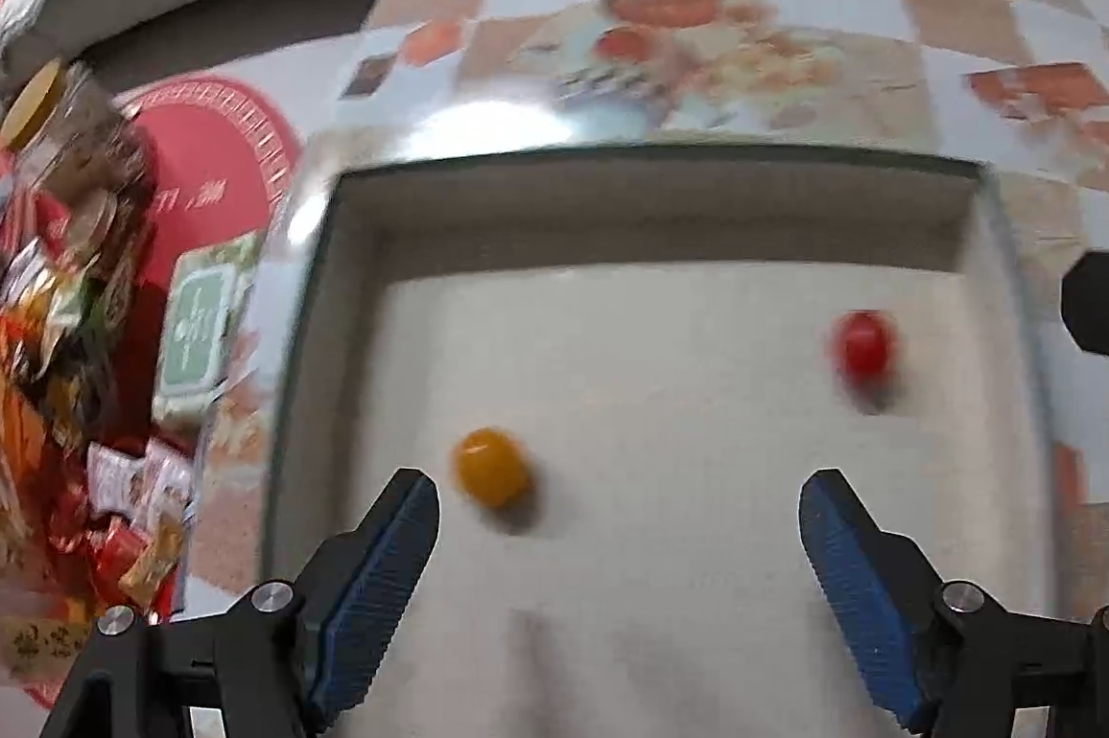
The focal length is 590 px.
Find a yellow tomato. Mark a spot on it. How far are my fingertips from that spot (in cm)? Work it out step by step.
Where the fingertips would meet: at (616, 474), depth ≈ 13.1 cm
Yellow tomato: at (493, 467), depth ≈ 14.9 cm
Forward = object depth − fingertip depth = 14.9 − 13.1 = 1.8 cm
Right of the fingertips ≈ -3.2 cm
Down from the fingertips ≈ 0.4 cm
Distance = √(forward² + right² + down²) = √(1.8² + (-3.2)² + 0.4²) = 3.7 cm
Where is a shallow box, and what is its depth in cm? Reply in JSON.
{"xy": [987, 261], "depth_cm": 15.5}
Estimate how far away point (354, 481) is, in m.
0.167
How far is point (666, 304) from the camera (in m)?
0.180
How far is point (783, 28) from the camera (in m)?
0.223
